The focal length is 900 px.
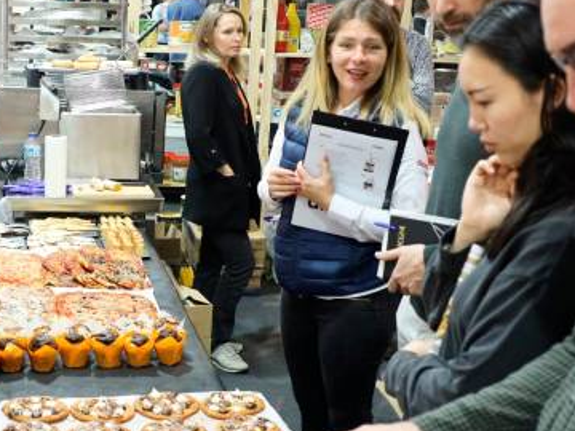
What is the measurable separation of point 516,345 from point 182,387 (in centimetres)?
127

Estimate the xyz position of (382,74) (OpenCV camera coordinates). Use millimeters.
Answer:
(315, -469, 3005)

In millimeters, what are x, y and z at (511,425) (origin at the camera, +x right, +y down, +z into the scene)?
(381, 356, 1531)

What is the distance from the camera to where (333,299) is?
3.10m

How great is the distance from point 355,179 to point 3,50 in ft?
12.6

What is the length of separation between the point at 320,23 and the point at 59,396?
13.5 feet

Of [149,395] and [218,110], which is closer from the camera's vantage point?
[149,395]

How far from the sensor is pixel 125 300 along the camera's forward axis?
3134mm

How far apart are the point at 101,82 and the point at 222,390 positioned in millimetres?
3122

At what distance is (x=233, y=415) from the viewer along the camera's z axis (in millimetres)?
2413

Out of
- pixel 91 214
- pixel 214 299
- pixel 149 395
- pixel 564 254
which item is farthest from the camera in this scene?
pixel 214 299

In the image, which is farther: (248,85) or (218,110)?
(248,85)

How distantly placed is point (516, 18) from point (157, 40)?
23.5 ft

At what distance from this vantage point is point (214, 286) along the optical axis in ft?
18.2

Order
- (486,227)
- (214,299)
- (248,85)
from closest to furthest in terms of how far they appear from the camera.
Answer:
(486,227)
(214,299)
(248,85)

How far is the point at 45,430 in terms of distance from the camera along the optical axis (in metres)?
2.22

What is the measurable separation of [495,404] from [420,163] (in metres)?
1.55

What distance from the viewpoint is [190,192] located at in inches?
213

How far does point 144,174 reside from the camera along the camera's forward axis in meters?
5.00

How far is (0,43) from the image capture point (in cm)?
602

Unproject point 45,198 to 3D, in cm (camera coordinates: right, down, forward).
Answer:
(-117, -8, 438)

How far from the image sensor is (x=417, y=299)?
2335 millimetres

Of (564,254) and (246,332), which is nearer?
(564,254)
